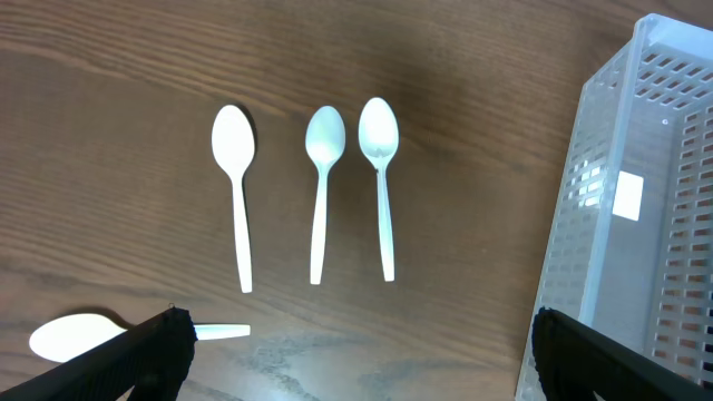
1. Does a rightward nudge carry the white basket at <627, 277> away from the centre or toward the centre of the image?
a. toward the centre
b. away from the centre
b.
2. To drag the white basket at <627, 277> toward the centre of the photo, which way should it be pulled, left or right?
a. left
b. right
a.
